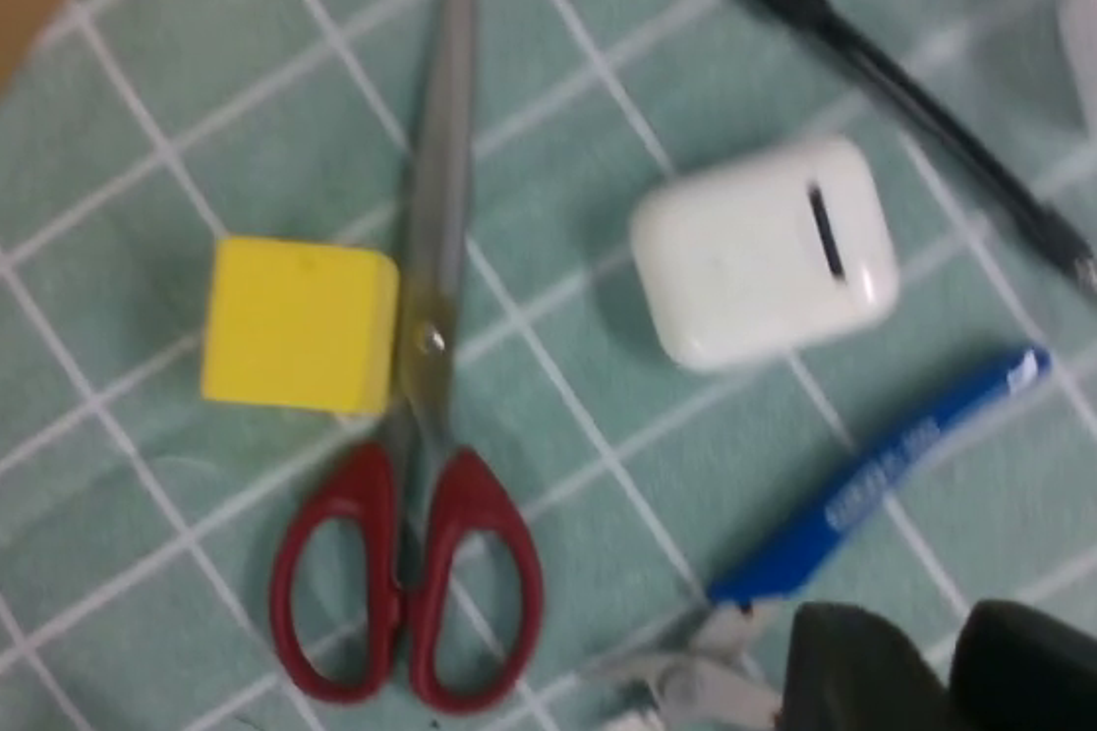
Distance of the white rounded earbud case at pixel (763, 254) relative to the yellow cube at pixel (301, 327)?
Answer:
3.9 in
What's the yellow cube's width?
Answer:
1.5 in
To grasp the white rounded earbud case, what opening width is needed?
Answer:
2.0 in
